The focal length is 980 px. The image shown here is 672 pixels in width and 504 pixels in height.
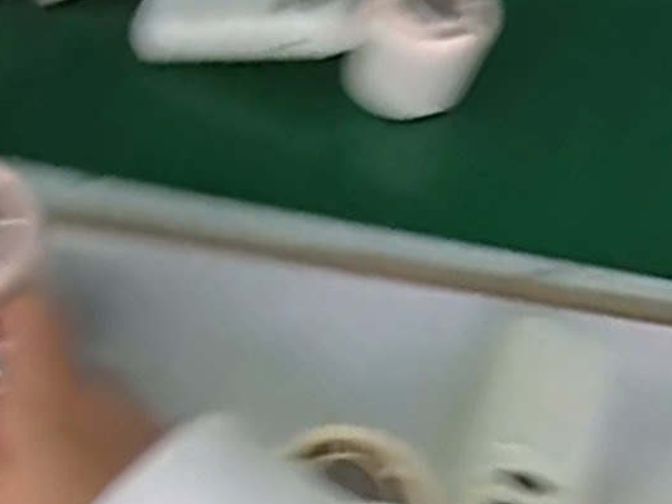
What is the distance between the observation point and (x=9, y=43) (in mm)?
553

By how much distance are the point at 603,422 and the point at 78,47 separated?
0.371m

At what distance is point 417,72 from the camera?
46.6 cm

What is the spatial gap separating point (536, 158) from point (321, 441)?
25.6 cm

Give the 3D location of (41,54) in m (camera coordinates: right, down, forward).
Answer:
(-0.176, -0.117, 0.569)

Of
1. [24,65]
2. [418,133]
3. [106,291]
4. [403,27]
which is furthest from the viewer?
[24,65]

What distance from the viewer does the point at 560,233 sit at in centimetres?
53.3

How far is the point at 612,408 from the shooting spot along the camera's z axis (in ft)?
1.220

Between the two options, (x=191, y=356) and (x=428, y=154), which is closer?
(x=191, y=356)

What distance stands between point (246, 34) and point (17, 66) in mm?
190

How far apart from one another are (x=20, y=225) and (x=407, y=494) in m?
0.156

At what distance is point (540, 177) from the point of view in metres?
0.524

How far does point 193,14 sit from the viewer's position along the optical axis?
47.2cm

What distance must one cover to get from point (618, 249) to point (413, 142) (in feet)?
0.423

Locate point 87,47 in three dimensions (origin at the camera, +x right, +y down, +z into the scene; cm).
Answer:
(-14.8, -12.2, 56.8)

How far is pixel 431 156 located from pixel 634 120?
0.363 feet

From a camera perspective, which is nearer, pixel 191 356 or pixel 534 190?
pixel 191 356

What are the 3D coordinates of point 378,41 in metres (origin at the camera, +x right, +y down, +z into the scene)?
(0.020, -0.100, 0.460)

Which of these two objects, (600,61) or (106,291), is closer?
(106,291)

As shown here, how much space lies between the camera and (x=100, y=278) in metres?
0.387

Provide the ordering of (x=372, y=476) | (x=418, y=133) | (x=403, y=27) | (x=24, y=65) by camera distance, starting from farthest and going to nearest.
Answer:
(x=24, y=65)
(x=418, y=133)
(x=403, y=27)
(x=372, y=476)

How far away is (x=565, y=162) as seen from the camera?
52.5cm

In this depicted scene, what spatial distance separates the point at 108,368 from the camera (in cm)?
38.2
